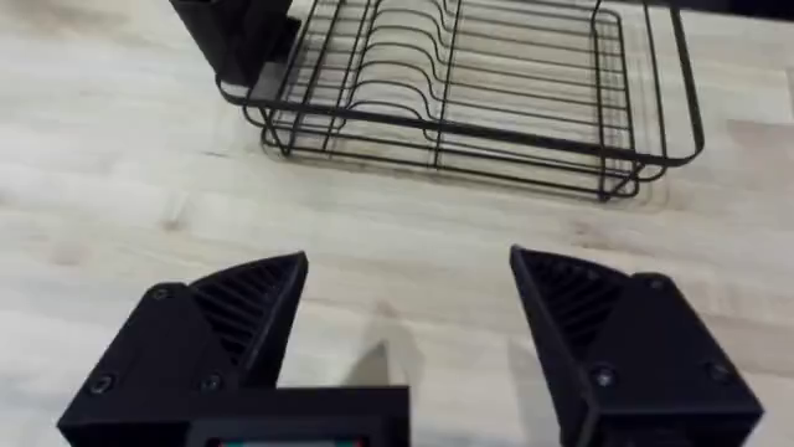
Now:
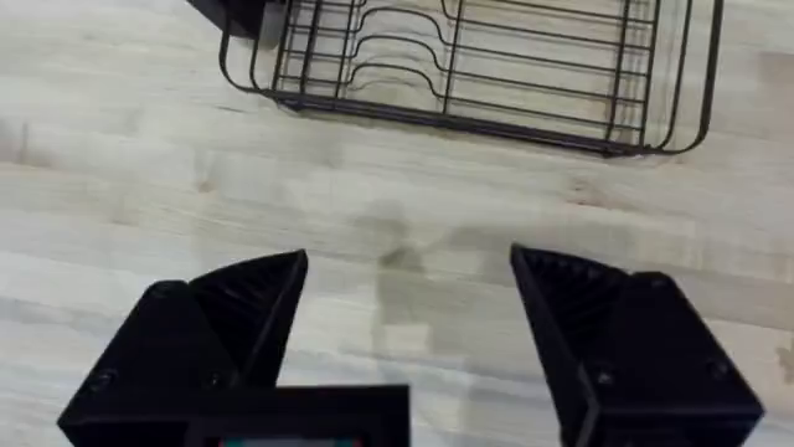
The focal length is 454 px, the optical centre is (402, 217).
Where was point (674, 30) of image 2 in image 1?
[644, 100]
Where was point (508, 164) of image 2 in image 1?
[503, 208]
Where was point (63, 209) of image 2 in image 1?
[1, 248]
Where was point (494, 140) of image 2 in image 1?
[487, 186]
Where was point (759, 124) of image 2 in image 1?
[746, 176]
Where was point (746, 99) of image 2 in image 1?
[726, 155]
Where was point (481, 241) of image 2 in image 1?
[481, 285]
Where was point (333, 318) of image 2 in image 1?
[304, 376]
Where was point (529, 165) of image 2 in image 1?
[525, 209]
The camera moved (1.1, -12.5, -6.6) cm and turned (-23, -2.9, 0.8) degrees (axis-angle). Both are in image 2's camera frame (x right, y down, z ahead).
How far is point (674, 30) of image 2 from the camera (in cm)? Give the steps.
Match in image 1: (644, 100)
Lens distortion: small
With the camera's turn undone = (644, 100) rotated by (23, 2.9, -0.8) degrees = (731, -145)
Shift in y = -145 − 30 = -175 px
Pixels from centre = -145 − 217 = -362 px
Depth = (focal length × move down − pixels from centre × move ahead) ÷ shift = (454 × (-12.5) − (-362) × (-6.6)) ÷ (-175) = (-5675 − 2389.2) ÷ (-175) = -8064.2 ÷ (-175) = 46.1 cm
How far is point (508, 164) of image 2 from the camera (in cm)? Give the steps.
Match in image 1: (503, 208)
Lens distortion: small
With the camera's turn undone = (503, 208) rotated by (23, 2.9, -0.8) degrees = (537, 10)
Shift in y = 10 − 164 = -154 px
Pixels from centre = 10 − 217 = -207 px
Depth = (focal length × move down − pixels from centre × move ahead) ÷ shift = (454 × (-12.5) − (-207) × (-6.6)) ÷ (-154) = (-5675 − 1366.2) ÷ (-154) = -7041.2 ÷ (-154) = 45.7 cm
